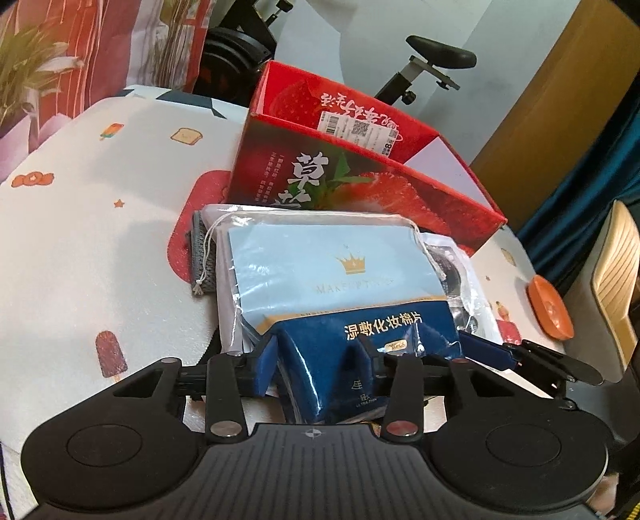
Quick one: depth of the counter at (100, 248)? Answer: 221mm
I'd like the distance from the camera to the glossy blue packet at (340, 280). Answer: 193mm
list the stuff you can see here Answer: There's an open strawberry box, a blue packet in a clear drawstring bag, a small orange dish, a chair, a curtain, part of an exercise bike and a black gripper on a patterned tabletop.
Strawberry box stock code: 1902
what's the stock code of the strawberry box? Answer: The strawberry box's stock code is 1902.
Determine the distance from the pack at (352, 304) to the box at (360, 188). Answer: 125mm
From this vantage point, how far off is the pack at (352, 304)? Answer: 184mm
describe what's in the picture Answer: A black gripper reaches over a table with a food-patterned cover towards a bagged packet lying in front of an open fruit carton, with a chair and gym equipment behind.
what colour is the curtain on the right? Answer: The curtain is dark teal blue.
